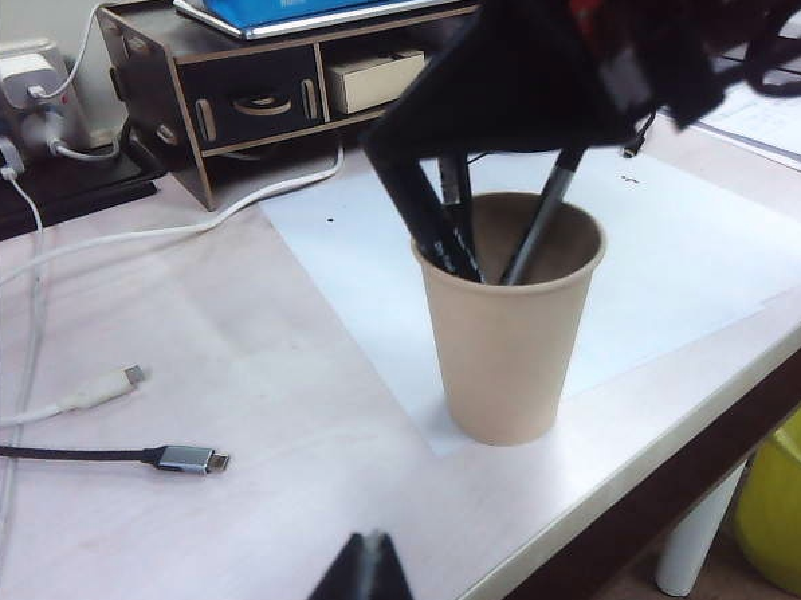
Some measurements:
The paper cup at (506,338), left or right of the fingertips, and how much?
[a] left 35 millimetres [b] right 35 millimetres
b
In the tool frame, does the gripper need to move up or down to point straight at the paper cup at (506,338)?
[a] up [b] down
b
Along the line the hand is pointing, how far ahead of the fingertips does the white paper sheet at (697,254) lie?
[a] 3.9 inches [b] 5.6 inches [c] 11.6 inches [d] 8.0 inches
c
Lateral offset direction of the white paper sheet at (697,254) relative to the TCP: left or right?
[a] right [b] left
a
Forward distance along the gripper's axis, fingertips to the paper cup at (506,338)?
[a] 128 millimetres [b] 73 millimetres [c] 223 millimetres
a
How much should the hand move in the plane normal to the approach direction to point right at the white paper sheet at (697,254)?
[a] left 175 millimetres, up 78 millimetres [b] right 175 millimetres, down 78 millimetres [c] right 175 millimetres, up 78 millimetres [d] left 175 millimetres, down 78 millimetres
b
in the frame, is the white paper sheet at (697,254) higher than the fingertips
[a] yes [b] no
a
